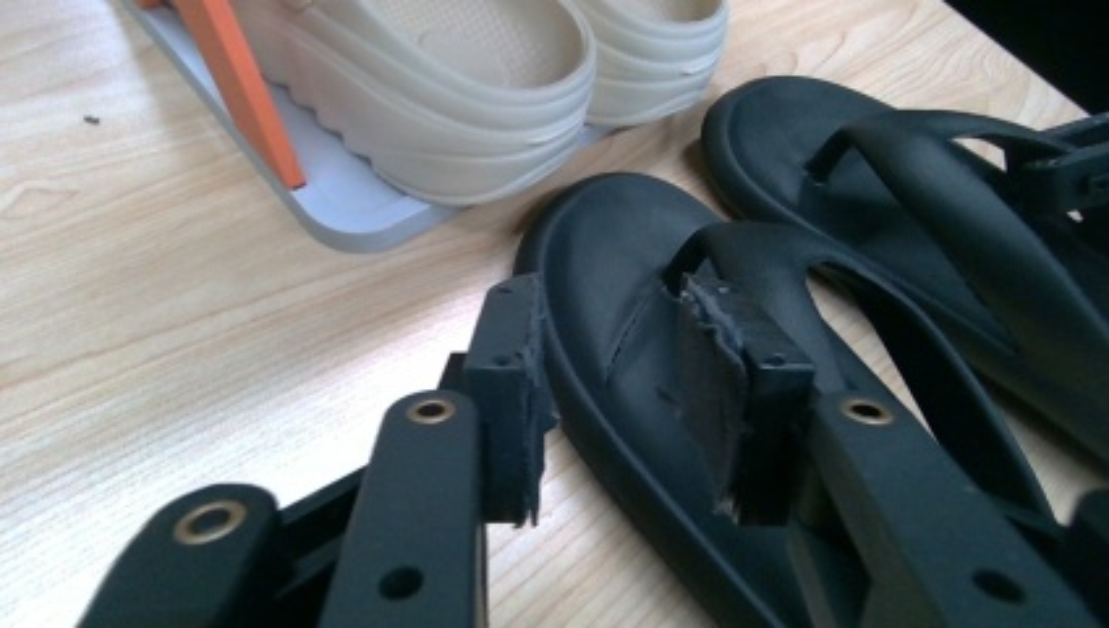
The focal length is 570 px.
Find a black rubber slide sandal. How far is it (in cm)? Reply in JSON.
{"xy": [822, 516], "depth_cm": 7.4}
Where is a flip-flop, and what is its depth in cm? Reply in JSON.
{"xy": [846, 166], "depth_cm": 26.5}
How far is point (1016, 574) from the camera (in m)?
0.049
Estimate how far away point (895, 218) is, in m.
0.257
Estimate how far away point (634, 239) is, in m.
0.222
